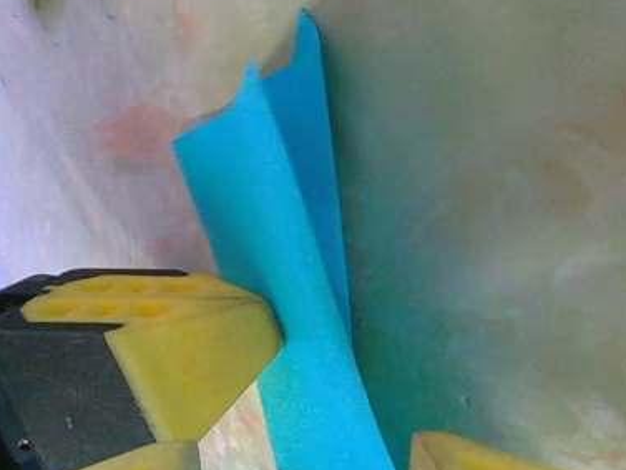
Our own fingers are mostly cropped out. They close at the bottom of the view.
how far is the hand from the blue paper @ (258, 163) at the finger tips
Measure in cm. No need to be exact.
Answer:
7 cm
